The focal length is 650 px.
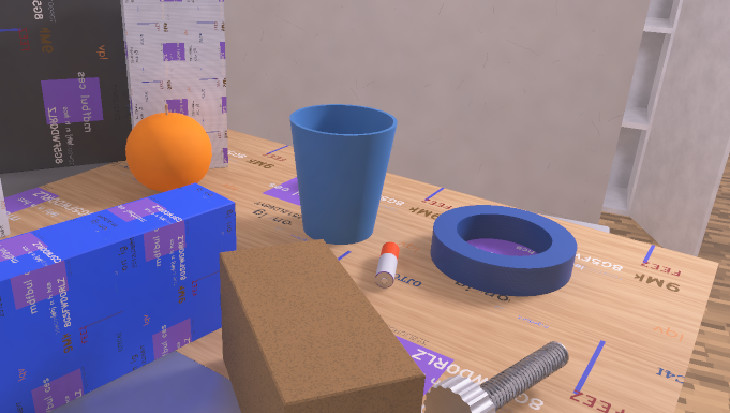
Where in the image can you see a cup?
[341,168]

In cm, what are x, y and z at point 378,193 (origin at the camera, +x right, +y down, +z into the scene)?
(1.1, -1.1, 54.7)

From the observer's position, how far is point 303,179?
53.4 centimetres

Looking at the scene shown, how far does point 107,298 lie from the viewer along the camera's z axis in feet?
1.161

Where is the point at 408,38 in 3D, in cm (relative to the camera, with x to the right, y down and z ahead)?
(6.5, -25.0, 97.3)

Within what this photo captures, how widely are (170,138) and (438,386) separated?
1.188 feet

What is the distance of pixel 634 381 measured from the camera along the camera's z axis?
41.0cm

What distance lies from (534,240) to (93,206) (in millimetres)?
394

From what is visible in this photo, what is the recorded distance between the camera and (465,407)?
32.7 cm

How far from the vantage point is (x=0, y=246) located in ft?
1.094

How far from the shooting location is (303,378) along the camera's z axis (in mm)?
275

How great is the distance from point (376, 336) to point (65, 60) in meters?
0.489

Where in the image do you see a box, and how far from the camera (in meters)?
(178, 60), 0.632 meters

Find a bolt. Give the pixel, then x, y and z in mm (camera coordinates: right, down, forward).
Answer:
(474, 410), at (54, 101, 326)

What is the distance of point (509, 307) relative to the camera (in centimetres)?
47.8

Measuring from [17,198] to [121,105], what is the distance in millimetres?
144

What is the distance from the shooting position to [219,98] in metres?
0.663
